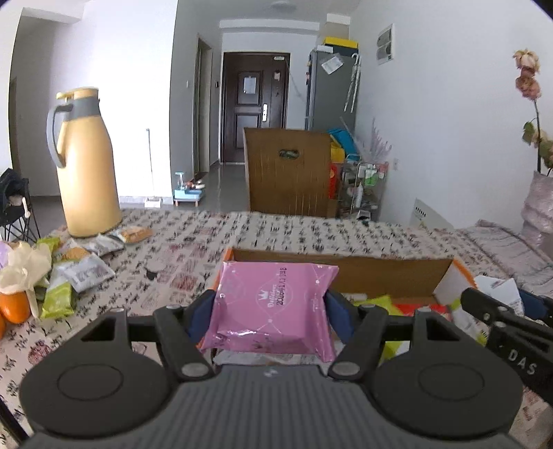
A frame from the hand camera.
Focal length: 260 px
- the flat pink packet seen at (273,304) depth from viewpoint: 130 mm.
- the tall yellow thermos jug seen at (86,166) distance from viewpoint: 400 mm.
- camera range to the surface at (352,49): 2343 mm.
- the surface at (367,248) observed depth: 477 mm.
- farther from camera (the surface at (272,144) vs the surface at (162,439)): The surface at (272,144).
